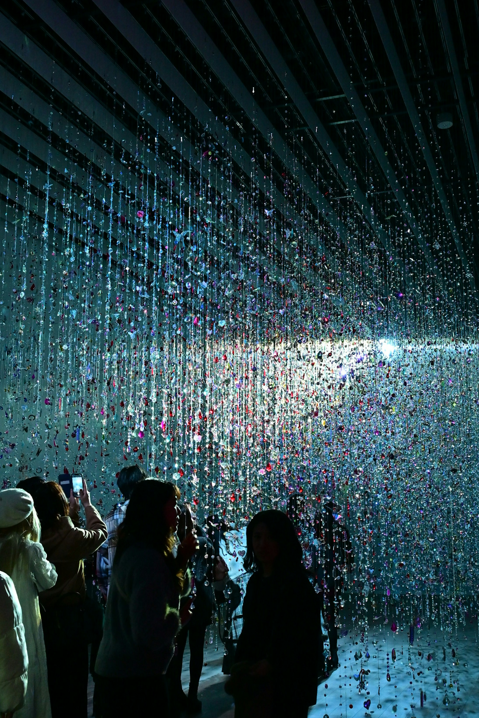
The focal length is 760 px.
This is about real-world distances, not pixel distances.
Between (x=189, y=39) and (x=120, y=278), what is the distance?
4.32m

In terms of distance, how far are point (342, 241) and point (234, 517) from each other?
346 cm

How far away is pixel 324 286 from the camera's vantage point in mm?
9559

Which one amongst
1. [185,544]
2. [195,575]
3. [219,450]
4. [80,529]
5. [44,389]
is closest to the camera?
[185,544]

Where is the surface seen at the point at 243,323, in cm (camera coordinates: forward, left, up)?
(965, -6, 45)

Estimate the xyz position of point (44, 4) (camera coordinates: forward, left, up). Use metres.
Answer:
(5.01, 1.23, 2.25)

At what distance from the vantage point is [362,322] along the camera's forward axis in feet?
35.0

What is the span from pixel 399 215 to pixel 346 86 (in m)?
2.55

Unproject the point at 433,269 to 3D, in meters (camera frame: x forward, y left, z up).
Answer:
(9.43, -2.42, 1.11)

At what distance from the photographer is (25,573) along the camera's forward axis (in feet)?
10.5

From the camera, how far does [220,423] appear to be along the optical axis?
31.1ft

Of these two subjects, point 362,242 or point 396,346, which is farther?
point 396,346

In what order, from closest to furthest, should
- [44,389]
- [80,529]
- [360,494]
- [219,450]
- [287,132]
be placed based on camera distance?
1. [80,529]
2. [287,132]
3. [44,389]
4. [219,450]
5. [360,494]

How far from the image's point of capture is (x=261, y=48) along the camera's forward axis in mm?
5295

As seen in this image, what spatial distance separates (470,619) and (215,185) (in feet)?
20.3

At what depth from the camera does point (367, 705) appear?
4.82 metres

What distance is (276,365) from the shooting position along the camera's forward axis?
9773 millimetres

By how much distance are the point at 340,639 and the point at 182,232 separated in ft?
15.0

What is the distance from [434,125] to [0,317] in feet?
14.4

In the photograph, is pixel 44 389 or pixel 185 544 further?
pixel 44 389

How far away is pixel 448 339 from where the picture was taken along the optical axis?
1174 cm

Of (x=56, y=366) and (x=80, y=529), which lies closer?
(x=80, y=529)

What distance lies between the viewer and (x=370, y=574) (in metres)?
11.2
